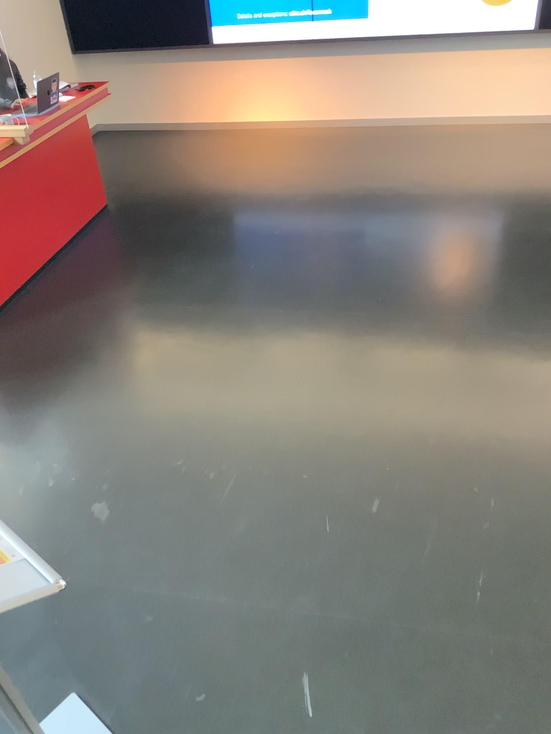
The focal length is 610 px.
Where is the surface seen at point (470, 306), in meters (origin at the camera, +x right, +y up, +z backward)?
(1.15, 0.31, -3.56)

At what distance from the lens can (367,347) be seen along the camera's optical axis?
331 centimetres

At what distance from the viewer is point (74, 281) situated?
13.7 feet

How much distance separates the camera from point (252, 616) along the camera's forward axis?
81.3 inches

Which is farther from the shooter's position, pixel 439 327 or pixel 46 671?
pixel 439 327

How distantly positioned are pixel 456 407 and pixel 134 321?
76.5 inches

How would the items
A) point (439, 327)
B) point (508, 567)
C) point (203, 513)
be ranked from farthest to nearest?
point (439, 327), point (203, 513), point (508, 567)

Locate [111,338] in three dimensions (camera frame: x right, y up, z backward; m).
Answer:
(-0.94, 0.12, -3.54)

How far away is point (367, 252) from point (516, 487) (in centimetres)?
223

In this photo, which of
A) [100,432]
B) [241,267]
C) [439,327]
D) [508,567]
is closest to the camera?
[508,567]

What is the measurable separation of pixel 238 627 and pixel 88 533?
2.42 ft

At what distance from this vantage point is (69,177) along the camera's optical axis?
451cm

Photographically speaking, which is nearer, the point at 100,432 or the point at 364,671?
the point at 364,671

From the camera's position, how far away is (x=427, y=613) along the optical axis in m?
2.03

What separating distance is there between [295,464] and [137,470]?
2.26 feet

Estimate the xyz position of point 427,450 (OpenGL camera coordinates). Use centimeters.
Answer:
(67, -40, -265)

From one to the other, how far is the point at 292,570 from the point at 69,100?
153 inches

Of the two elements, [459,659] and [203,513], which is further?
[203,513]

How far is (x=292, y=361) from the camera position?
3248 mm

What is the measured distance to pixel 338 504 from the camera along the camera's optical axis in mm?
2436

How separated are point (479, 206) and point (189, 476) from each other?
340 centimetres

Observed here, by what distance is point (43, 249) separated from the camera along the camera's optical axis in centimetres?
426

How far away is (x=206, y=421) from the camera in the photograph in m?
2.89
